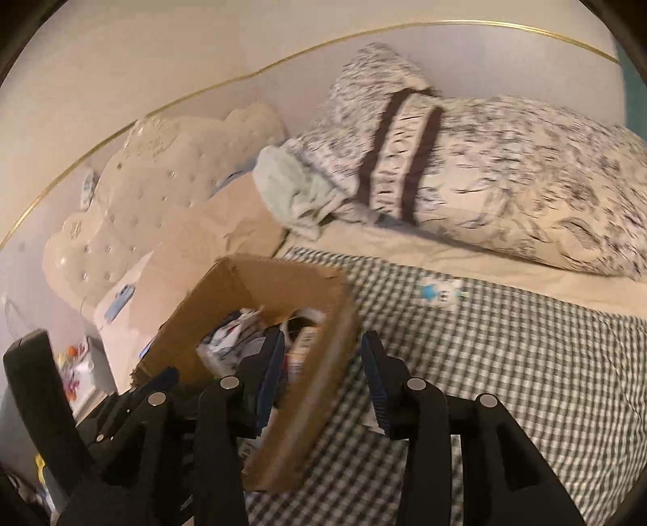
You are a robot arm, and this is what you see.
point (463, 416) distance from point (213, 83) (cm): 169.7
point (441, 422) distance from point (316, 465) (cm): 28.8
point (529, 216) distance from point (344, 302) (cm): 35.1
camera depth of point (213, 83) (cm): 106.8
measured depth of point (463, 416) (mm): 66
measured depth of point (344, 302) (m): 0.302
